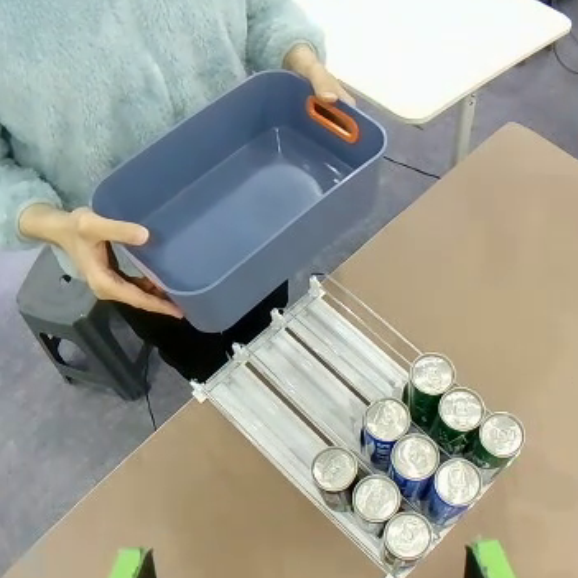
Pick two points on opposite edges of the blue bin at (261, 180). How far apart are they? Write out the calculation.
Real size ≈ 29.4 cm
Edges: (143, 271), (348, 108)
Size in the image = √((348 − 143)² + (271 − 108)²) = 262 px
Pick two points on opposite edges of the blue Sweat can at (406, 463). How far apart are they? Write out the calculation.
Real size ≈ 4.7 cm
Edges: (391, 457), (432, 474)
Size in the image = √((432 − 391)² + (474 − 457)²) = 44 px
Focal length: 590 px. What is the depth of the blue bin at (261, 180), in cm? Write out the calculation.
Distance from the camera = focal length × real size ÷ size in the image = 590 × 29.4 ÷ 262 = 66.2 cm
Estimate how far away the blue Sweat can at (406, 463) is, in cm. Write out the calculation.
Distance from the camera = focal length × real size ÷ size in the image = 590 × 4.7 ÷ 44 = 63.0 cm
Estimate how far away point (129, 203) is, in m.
0.63
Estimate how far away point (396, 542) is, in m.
0.60
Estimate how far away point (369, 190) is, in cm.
62.1
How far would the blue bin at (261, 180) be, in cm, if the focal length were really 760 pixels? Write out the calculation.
Distance from the camera = focal length × real size ÷ size in the image = 760 × 29.4 ÷ 262 = 85.3 cm
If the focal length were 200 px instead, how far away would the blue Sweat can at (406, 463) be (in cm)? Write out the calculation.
Distance from the camera = focal length × real size ÷ size in the image = 200 × 4.7 ÷ 44 = 21.4 cm
